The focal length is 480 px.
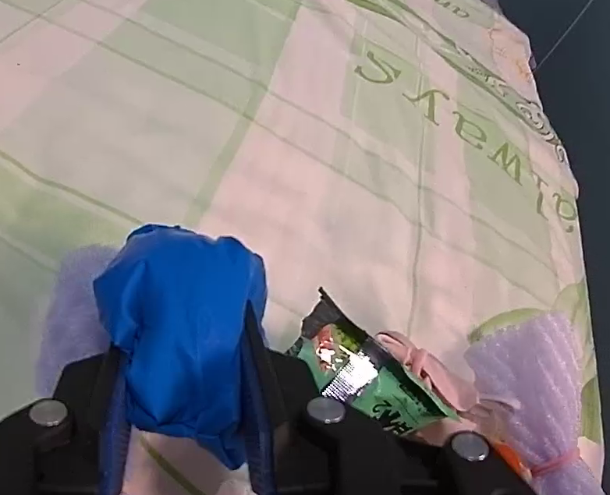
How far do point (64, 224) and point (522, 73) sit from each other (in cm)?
73.1

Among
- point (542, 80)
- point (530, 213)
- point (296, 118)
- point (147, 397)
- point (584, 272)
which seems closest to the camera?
point (147, 397)

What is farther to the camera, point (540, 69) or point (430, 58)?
point (540, 69)

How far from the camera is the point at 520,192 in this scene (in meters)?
0.468

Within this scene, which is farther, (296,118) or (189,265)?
(296,118)

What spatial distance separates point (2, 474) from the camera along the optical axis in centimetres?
5.6

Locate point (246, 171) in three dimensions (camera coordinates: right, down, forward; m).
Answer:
(-0.036, -0.046, 0.291)

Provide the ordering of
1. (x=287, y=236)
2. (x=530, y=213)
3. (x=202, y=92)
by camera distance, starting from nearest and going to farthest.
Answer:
(x=287, y=236)
(x=202, y=92)
(x=530, y=213)

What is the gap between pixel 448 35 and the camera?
0.621m

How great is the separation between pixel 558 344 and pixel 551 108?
55.77 inches

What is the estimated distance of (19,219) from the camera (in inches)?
7.72

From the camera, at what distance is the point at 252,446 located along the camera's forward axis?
8.7 centimetres

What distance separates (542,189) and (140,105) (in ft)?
1.490

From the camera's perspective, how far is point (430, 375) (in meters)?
0.206

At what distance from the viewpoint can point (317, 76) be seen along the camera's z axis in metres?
0.391

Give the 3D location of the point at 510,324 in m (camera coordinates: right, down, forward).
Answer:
(0.162, 0.061, 0.346)

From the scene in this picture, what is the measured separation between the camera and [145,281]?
10.3 cm

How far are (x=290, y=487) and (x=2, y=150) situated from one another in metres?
0.227

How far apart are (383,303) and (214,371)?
204 mm

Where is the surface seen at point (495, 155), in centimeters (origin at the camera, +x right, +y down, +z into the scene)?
(21.0, -9.2, 48.3)

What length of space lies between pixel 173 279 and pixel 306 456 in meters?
0.051

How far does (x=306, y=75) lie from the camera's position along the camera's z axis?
0.385m

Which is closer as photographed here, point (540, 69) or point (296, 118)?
point (296, 118)
